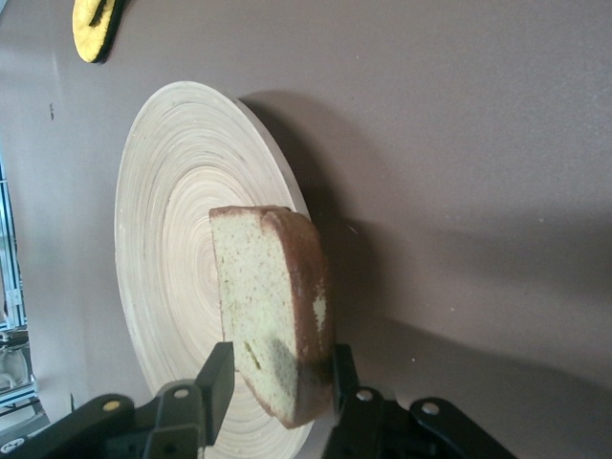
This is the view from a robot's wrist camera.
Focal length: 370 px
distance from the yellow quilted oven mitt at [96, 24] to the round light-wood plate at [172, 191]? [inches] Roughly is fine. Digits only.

11

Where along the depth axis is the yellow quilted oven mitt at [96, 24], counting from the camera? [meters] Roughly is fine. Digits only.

0.44

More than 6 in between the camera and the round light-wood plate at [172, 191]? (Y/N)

Y

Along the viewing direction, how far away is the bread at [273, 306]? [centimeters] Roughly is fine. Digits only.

18

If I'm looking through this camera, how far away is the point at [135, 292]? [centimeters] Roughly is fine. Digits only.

39

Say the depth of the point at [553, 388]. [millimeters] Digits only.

154

